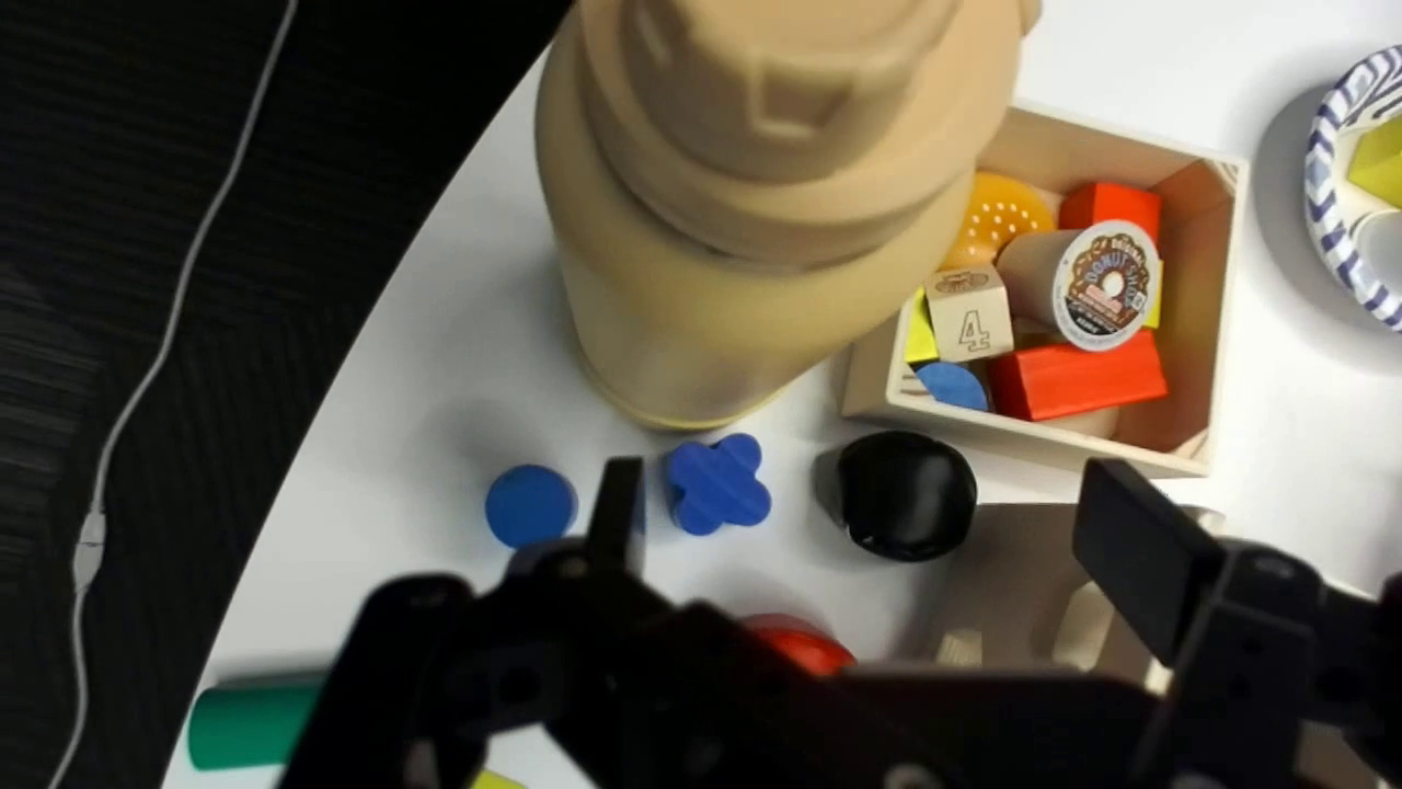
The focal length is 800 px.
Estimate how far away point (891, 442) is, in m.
0.314
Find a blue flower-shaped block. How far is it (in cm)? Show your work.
Pixel: (717, 494)
Opposite edges: (708, 446), (724, 523)
Size in the image = sqrt((724 - 708)^2 + (523 - 446)^2) = 79 px
Physical size ≈ 3.0 cm
Distance from the camera = focal length * physical size / size in the image = 800 * 3.0 / 79 = 30.4 cm
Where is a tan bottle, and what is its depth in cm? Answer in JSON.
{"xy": [767, 127], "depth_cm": 10.0}
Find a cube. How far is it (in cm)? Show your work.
Pixel: (966, 294)
Opposite edges: (961, 269), (977, 357)
Size in the image = sqrt((977 - 961)^2 + (357 - 269)^2) = 89 px
Physical size ≈ 3.8 cm
Distance from the camera = focal length * physical size / size in the image = 800 * 3.8 / 89 = 34.2 cm
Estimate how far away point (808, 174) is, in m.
0.112
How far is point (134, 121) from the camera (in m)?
1.054
